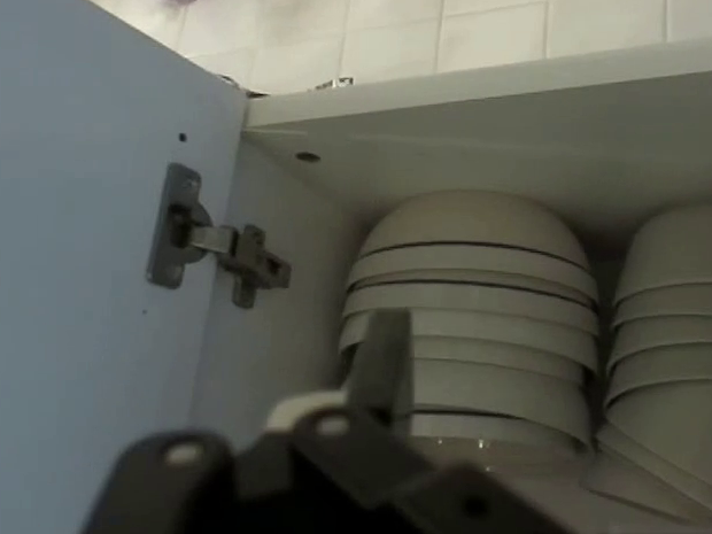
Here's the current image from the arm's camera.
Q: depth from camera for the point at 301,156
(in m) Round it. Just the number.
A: 0.52
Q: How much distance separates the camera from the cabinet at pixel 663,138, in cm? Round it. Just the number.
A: 42
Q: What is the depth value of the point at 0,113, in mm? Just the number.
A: 375
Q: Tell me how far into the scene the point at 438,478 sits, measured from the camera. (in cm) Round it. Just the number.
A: 10
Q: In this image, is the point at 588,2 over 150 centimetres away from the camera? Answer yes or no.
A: no
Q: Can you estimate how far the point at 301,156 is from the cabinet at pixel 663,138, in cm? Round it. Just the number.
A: 22
